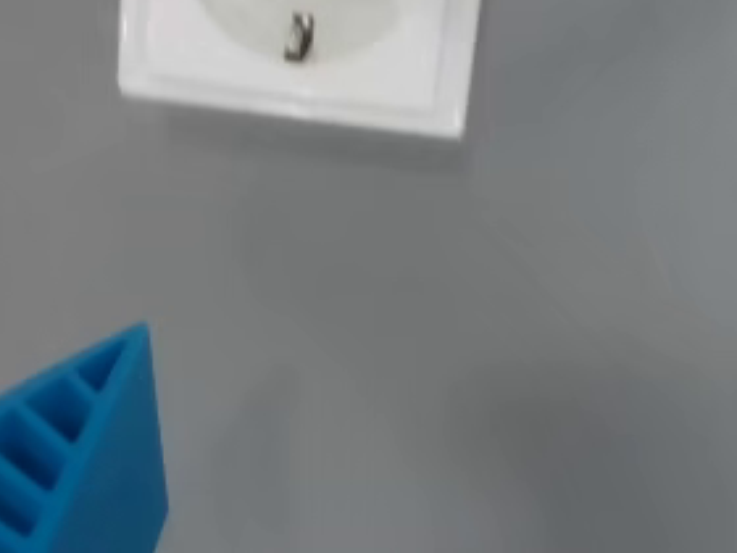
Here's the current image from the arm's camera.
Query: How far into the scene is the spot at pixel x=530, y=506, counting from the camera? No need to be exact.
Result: 14 in.
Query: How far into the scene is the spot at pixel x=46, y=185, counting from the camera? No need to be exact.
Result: 13 in.
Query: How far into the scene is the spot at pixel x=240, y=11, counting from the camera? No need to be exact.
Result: 11 in.
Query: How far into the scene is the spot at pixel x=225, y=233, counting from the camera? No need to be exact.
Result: 13 in.
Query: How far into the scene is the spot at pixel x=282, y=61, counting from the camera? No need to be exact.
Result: 11 in.
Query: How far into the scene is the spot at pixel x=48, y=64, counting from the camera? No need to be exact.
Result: 13 in.
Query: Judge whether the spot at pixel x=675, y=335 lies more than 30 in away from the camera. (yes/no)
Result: No.
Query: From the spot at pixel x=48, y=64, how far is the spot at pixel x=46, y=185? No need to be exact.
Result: 1 in.
